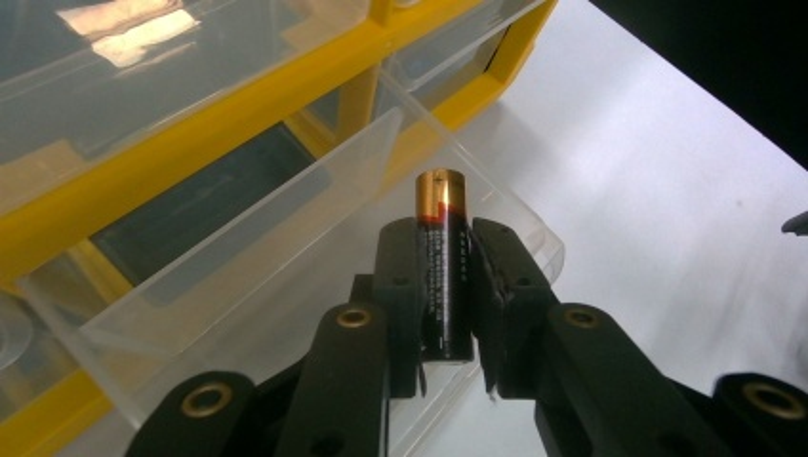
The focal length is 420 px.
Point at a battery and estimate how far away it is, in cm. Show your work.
Location: (446, 347)
Opposite edges: (440, 170), (448, 360)
Apparent span = √((448 - 440)² + (360 - 170)²) = 190 px
True span ≈ 4.1 cm
Distance from the camera = focal length × true span / apparent span = 420 × 4.1 / 190 = 9.1 cm
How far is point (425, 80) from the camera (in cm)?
15.7
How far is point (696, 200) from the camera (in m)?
0.287
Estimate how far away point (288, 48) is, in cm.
11.5
